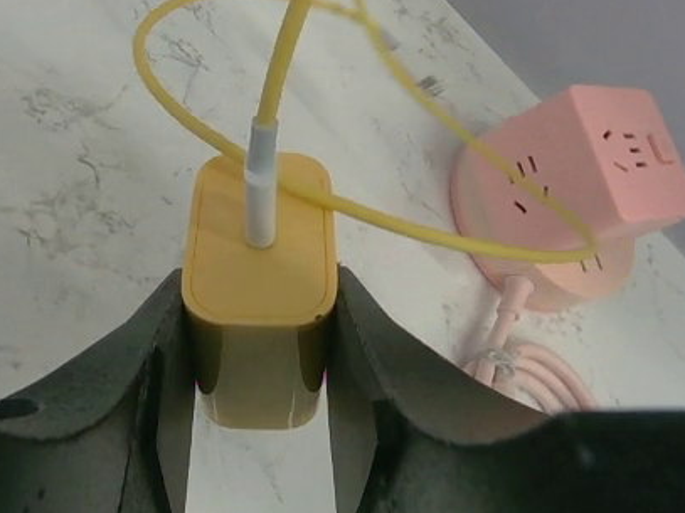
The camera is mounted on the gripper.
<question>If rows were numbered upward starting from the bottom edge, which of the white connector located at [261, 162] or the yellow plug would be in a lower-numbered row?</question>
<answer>The yellow plug.</answer>
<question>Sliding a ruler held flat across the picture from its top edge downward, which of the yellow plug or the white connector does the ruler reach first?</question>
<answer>The white connector.</answer>
